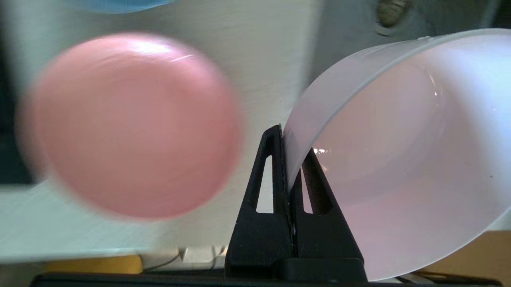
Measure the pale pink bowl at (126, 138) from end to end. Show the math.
Real size: about 20.3 cm
Endpoints: (90, 202), (181, 43)
Size in pixels = sqrt((181 - 90)^2 + (202 - 43)^2) = 183 px
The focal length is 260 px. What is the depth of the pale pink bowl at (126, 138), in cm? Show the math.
Distance = focal length * real size / size in pixels = 260 * 20.3 / 183 = 28.8 cm
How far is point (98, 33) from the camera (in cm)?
24.2
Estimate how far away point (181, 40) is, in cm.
26.3
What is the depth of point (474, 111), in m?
0.149
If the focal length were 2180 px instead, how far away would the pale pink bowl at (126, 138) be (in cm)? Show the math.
Distance = focal length * real size / size in pixels = 2180 * 20.3 / 183 = 241.8 cm
